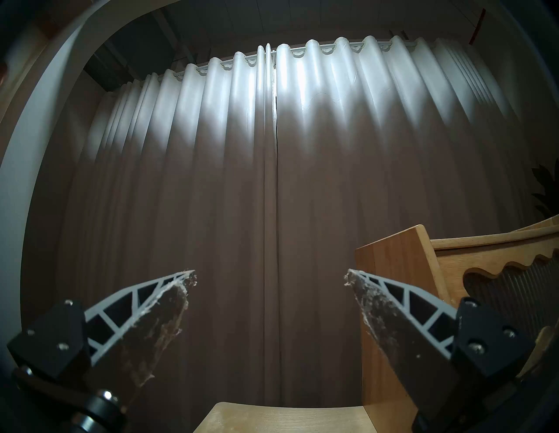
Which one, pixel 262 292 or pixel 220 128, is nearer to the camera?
pixel 262 292

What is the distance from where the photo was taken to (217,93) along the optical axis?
1653mm

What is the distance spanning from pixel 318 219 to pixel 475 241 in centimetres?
94.4

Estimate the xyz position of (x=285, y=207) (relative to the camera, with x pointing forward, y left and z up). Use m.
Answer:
(1.244, -0.051, 0.049)

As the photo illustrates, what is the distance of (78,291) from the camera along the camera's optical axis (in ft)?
4.424

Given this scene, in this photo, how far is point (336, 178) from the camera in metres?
1.266

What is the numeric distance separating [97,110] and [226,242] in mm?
2379

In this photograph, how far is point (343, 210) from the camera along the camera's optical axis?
1.197 m

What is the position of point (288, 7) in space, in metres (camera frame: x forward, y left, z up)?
(2.061, -0.135, 2.420)

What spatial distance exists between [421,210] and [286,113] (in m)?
1.068

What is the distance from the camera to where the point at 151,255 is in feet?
4.193

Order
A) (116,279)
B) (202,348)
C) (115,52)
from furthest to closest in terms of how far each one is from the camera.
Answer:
(115,52) → (116,279) → (202,348)

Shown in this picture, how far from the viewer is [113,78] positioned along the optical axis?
2.188 m

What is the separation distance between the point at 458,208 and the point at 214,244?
1.415m

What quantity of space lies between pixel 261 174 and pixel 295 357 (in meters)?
1.033

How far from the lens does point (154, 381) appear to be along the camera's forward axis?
1.043 m

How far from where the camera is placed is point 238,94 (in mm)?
1588

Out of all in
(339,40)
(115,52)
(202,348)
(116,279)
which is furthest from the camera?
(115,52)

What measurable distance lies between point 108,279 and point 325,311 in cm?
141.5

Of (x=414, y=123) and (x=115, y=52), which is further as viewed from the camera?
(x=115, y=52)

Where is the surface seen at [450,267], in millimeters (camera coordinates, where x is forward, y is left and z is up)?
(245, -225, -67)

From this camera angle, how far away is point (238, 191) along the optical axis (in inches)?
51.64

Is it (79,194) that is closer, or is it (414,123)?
(414,123)
